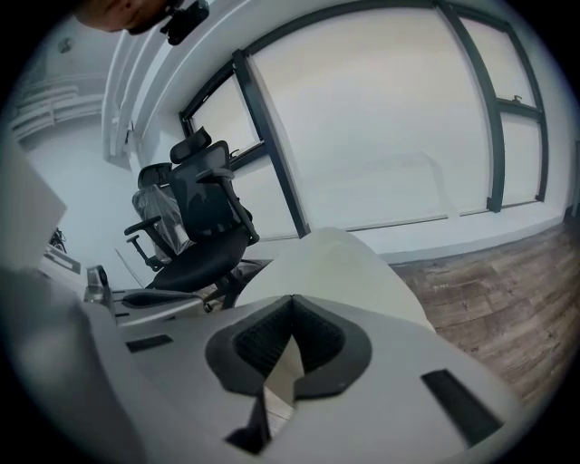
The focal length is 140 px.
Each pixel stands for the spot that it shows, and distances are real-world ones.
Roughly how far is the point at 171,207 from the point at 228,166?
61.5 centimetres

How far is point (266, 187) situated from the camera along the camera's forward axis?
1154 millimetres

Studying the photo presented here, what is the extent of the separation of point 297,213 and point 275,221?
0.972ft

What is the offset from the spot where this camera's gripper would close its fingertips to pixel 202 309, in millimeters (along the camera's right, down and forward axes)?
(-101, 47, 29)

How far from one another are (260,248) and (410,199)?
53.10 inches

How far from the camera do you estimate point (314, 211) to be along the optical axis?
1115 millimetres

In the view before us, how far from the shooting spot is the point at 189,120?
106.2cm

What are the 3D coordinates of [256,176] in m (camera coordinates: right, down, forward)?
(-0.307, -0.452, 1.143)

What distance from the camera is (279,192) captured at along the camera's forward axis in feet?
3.718

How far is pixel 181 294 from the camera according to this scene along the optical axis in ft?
0.446

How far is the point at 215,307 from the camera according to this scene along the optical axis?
0.836 m

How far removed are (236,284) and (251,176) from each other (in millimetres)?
894

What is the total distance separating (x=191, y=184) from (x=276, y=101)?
2.810ft

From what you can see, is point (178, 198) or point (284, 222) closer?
point (178, 198)

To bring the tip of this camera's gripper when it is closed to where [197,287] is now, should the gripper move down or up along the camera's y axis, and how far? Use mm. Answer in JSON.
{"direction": "down", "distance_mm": 185}

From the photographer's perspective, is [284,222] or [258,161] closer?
[258,161]

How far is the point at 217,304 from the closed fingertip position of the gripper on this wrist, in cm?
106.4

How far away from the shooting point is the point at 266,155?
1002 mm

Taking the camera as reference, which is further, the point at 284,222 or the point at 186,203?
the point at 284,222

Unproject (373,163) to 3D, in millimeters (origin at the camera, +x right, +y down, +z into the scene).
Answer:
(553, -427, 782)

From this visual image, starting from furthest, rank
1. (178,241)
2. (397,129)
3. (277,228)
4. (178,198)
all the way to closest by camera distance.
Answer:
(277,228)
(178,241)
(178,198)
(397,129)

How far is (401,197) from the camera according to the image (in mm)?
803

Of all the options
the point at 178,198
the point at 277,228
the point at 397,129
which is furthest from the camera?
the point at 277,228

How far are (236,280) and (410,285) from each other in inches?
38.28

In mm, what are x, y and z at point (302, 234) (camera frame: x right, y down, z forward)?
(97, 58, 1157)

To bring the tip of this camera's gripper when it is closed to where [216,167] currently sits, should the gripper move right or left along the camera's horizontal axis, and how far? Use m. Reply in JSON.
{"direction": "left", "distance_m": 0.474}

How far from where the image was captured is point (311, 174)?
0.981 meters
